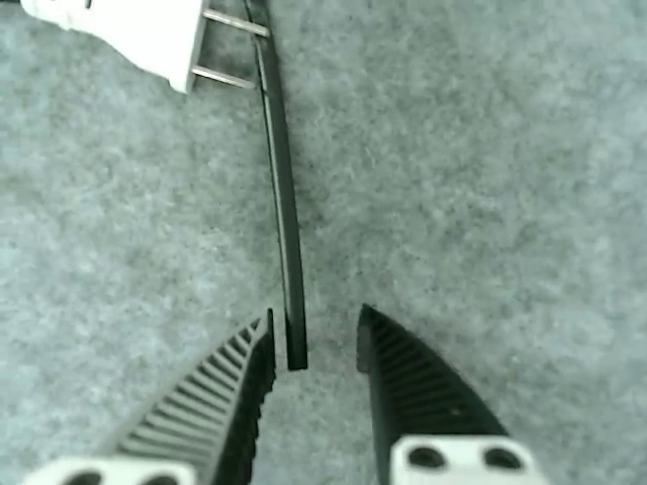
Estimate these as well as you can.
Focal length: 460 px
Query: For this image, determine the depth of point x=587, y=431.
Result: around 5.2 inches
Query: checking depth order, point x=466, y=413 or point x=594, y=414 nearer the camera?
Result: point x=466, y=413
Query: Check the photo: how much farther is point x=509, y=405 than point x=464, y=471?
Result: around 2.4 inches
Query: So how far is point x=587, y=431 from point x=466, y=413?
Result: around 2.9 inches
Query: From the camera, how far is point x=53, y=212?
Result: around 4.3 inches
